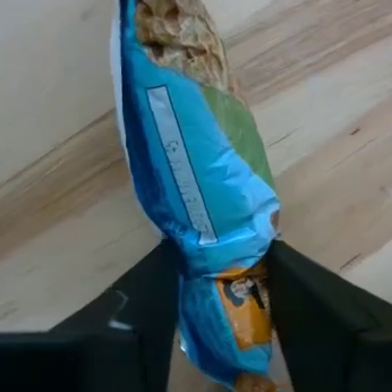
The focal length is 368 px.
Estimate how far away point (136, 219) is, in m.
0.101
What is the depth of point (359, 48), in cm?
10.2
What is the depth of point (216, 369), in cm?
8.8
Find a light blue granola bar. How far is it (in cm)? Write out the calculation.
Position in the image: (197, 177)
Edges: (140, 204), (269, 167)
Span in the image = sqrt((269 - 140)^2 + (204 - 167)^2) = 134 px
Actual span: about 3.0 cm
Distance from the camera = focal length * actual span / span in the image = 368 * 3.0 / 134 = 8.2 cm
